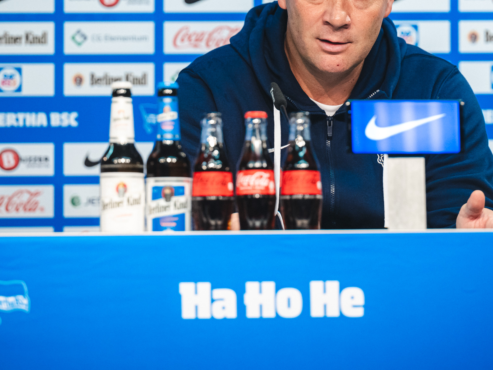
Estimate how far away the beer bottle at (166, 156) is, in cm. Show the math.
Opposite edges: (168, 83), (168, 230)
Real size ~ 20.1 cm
Size in the image = 230 - 83 = 147 px
Focal length ~ 3110 px
Distance from the camera = focal length * real size / size in the image = 3110 * 20.1 / 147 = 425.2 cm
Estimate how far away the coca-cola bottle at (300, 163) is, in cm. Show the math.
Opposite edges: (301, 111), (300, 229)
Real size ~ 16.1 cm
Size in the image = sqrt((301 - 300)**2 + (229 - 111)**2) = 118 px
Distance from the camera = focal length * real size / size in the image = 3110 * 16.1 / 118 = 424.3 cm
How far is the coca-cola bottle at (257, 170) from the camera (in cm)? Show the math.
Opposite edges: (255, 110), (255, 229)
Real size ~ 16.3 cm
Size in the image = 229 - 110 = 119 px
Distance from the camera = focal length * real size / size in the image = 3110 * 16.3 / 119 = 426.0 cm
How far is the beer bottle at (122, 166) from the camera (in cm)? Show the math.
Opposite edges: (122, 81), (122, 232)
Real size ~ 20.5 cm
Size in the image = 232 - 81 = 151 px
Distance from the camera = focal length * real size / size in the image = 3110 * 20.5 / 151 = 422.2 cm
